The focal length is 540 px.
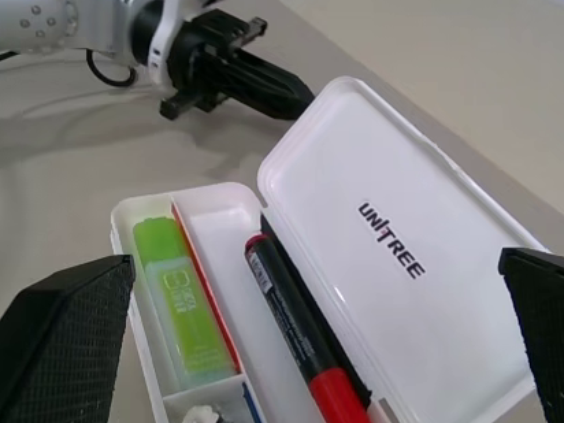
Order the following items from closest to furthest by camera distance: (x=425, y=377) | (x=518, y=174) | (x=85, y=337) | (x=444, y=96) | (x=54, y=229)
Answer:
(x=85, y=337), (x=425, y=377), (x=54, y=229), (x=518, y=174), (x=444, y=96)

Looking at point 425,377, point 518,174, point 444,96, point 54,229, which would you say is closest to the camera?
point 425,377

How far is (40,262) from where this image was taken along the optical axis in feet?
1.039

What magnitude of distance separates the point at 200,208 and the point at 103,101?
18.7cm

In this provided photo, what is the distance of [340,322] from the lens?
270 mm

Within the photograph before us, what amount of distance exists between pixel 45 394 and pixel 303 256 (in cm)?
24.4

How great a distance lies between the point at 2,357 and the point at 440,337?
20.3 cm

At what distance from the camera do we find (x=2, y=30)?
14.78 inches

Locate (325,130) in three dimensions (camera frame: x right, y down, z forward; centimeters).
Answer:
(2.6, -4.9, 33.4)

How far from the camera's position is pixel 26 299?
74mm

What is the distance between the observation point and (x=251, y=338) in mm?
277

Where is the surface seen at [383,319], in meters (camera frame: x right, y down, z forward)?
(0.049, 0.052, 0.257)

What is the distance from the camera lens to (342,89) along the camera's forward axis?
332 mm

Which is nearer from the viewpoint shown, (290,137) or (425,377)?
(425,377)

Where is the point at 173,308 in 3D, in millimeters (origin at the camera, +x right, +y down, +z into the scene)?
(-55, 49, 272)

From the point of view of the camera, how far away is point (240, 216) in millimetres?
350

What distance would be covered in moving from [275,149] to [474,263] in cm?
15.5

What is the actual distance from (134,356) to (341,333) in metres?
0.104

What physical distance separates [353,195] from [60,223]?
188mm

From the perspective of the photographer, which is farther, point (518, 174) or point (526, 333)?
point (518, 174)

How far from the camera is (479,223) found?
0.242m

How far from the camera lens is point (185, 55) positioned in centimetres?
39.2

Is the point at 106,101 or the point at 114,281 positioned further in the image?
the point at 106,101
